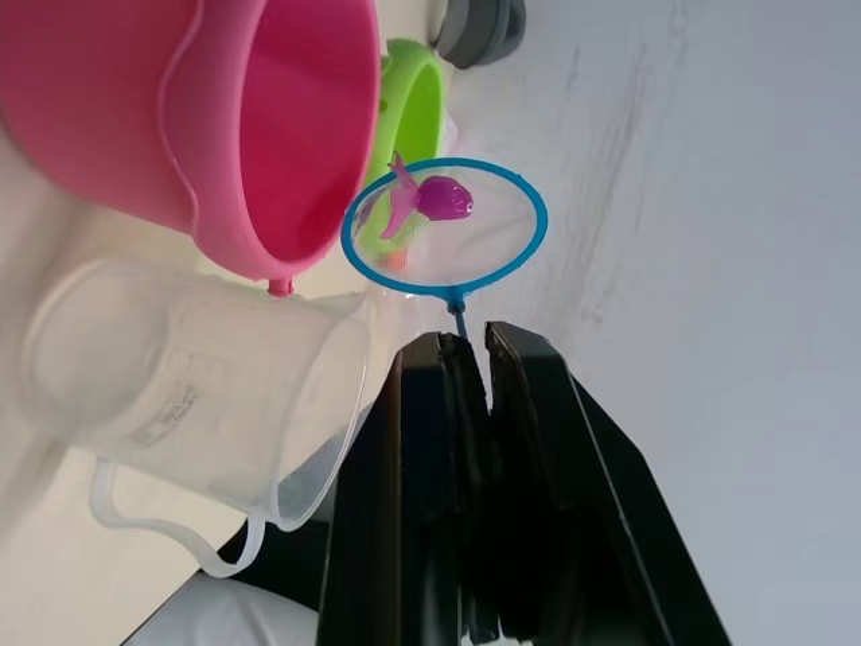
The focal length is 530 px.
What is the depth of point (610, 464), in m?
0.06
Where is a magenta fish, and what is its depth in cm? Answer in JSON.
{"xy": [433, 198], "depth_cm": 19.3}
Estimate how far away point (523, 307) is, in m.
0.74
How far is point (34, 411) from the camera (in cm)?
20.7
